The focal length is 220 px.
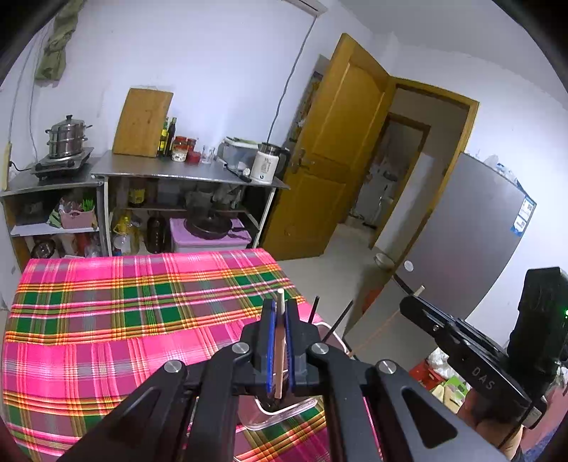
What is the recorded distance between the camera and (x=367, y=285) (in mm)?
2155

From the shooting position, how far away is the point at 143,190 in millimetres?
1171

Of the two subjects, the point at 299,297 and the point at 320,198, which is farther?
the point at 320,198

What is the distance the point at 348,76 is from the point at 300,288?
5.568 feet

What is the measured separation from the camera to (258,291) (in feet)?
1.77

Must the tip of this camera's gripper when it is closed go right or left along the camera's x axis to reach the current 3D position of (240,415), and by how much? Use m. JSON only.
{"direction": "left", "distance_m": 0.065}

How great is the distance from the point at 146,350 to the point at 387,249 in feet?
10.29

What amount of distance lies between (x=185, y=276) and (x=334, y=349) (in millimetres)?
488

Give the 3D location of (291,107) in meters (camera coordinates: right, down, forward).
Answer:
(0.085, -1.137, 1.497)

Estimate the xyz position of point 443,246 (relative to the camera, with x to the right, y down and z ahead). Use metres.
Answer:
(0.789, -0.009, 0.850)

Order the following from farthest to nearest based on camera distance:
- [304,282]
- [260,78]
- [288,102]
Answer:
[304,282]
[288,102]
[260,78]

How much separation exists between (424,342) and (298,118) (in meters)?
1.84

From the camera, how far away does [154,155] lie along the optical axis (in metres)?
1.12

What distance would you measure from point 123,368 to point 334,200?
6.236 feet

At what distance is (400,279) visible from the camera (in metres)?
1.07

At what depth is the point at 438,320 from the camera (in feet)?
0.43

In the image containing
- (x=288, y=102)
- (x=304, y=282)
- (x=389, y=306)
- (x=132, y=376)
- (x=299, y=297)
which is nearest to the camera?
(x=132, y=376)

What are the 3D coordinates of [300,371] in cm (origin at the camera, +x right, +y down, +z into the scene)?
(0.7, 4.4, 6.9)

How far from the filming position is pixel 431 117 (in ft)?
6.51

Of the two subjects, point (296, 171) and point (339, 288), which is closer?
point (296, 171)

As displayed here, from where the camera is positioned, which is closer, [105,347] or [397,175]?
[105,347]

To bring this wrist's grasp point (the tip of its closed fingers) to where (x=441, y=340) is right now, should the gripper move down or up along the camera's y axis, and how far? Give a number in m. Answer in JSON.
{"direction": "down", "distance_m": 0.032}

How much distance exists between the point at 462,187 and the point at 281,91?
55.24 inches

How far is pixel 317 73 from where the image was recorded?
136.8cm

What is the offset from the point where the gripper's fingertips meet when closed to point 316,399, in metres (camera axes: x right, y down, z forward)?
(0.066, 0.246, 0.201)

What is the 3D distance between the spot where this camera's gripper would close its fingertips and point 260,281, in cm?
45.5

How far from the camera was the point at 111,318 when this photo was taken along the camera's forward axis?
0.31m
